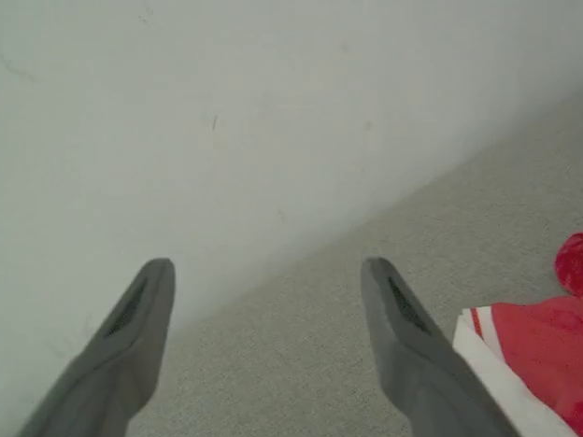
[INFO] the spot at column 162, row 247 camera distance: 44.8 centimetres
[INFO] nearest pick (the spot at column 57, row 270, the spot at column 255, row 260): The spot at column 57, row 270
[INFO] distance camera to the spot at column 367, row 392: 28.2 centimetres
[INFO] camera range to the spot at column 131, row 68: 35.7 centimetres
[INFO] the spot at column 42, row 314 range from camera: 42.7 centimetres
